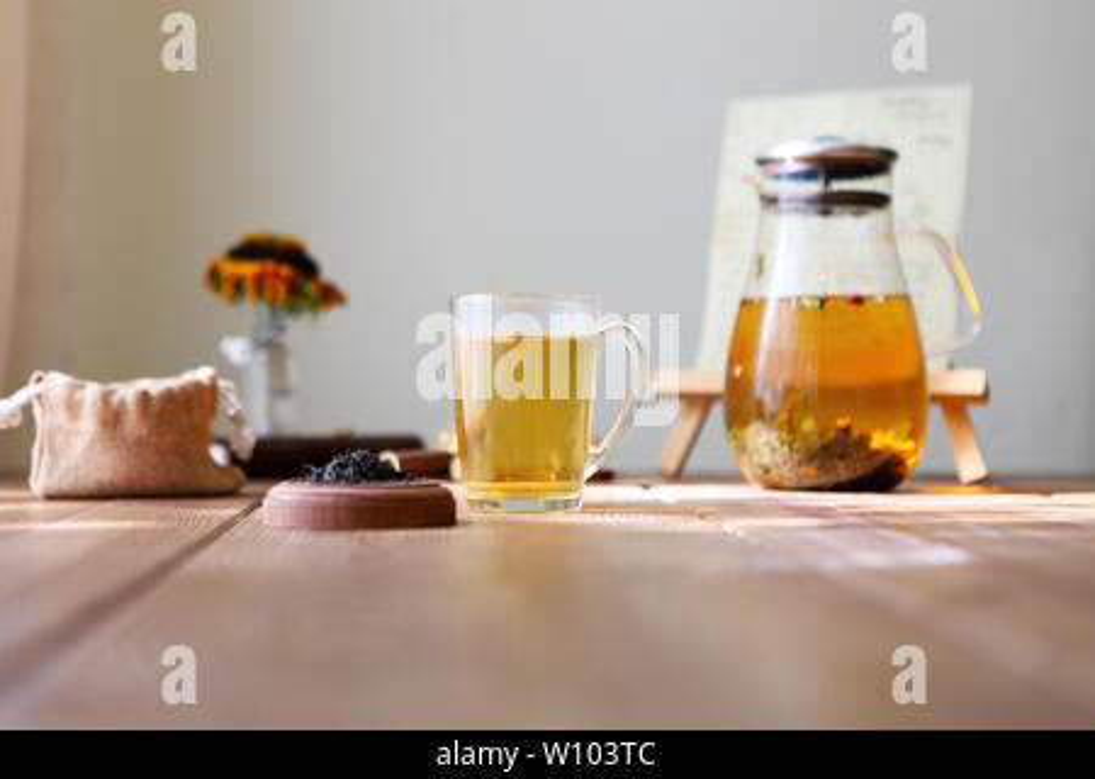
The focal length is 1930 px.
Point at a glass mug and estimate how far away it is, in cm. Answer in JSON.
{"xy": [534, 398], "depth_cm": 99.3}
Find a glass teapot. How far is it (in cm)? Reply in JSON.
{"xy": [830, 327], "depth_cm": 115.1}
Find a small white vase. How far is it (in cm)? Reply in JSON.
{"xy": [268, 376], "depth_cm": 161.2}
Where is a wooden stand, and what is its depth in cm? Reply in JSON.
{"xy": [938, 390], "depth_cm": 132.6}
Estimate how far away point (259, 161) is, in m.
2.034
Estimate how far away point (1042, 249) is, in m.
2.139
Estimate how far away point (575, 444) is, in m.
0.999
